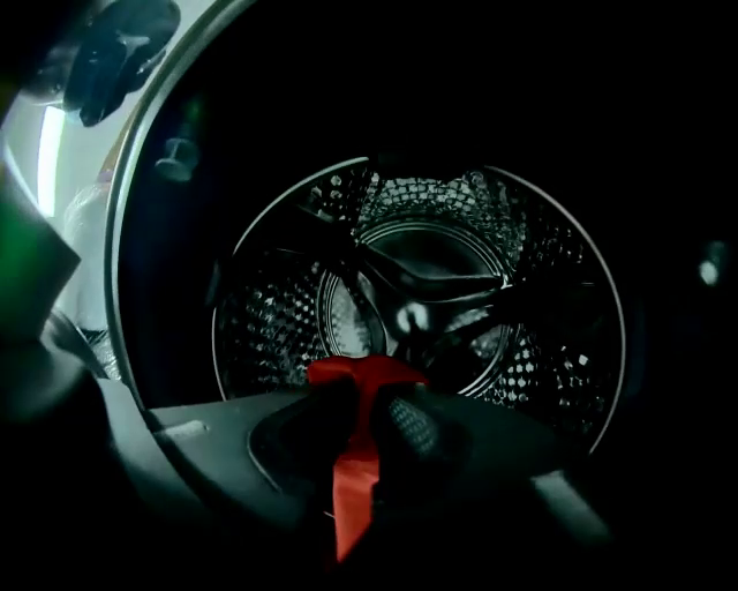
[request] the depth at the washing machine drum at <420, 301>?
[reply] 16.2 inches
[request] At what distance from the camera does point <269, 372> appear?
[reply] 11.9 inches
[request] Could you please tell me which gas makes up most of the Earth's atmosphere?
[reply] Nitrogen
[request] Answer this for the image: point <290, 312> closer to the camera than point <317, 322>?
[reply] yes
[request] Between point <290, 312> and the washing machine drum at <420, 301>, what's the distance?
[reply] 12.1 inches
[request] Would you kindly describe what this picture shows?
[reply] A dark wrist or gripper camera view looks into a shiny metal washing machine drum, with a red piece of material at the front.
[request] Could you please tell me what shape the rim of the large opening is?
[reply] Round, like a circle
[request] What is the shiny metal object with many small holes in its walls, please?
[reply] It is the drum of a washing machine.
